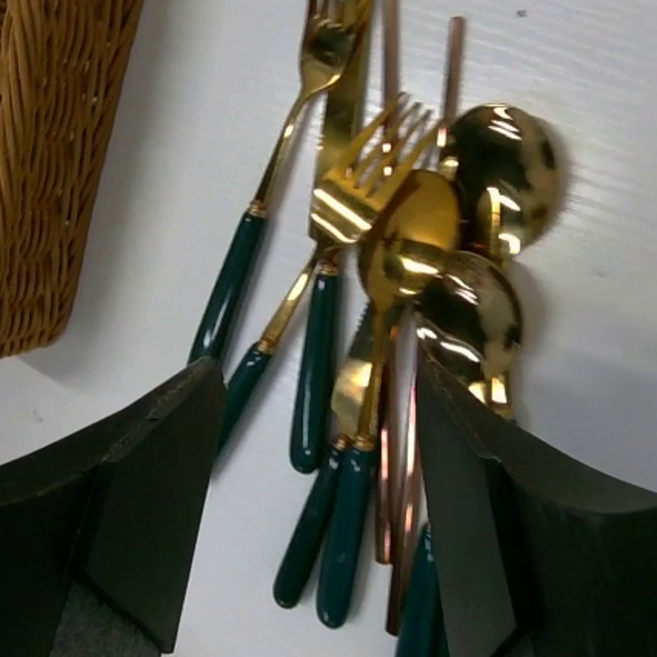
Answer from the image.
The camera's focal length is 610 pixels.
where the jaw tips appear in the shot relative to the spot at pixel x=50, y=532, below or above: Above.
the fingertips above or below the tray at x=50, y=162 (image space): Below.
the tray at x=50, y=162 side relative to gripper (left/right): Left.
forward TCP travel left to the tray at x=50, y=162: 12.8 cm.
